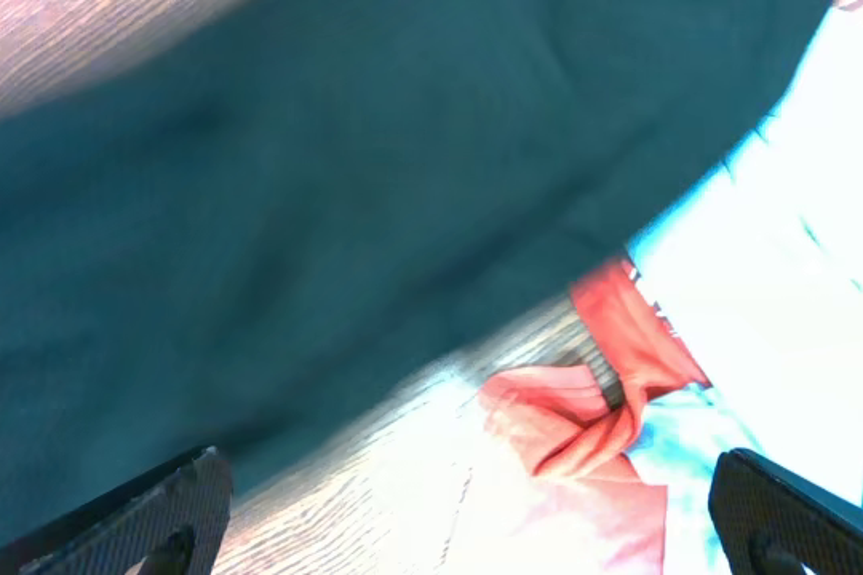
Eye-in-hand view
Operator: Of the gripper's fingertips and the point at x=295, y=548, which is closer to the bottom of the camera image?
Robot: the point at x=295, y=548
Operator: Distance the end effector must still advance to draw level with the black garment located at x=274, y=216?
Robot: 206 mm
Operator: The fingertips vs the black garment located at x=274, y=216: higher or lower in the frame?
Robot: lower
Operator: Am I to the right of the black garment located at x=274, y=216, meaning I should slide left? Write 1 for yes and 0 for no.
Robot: 1
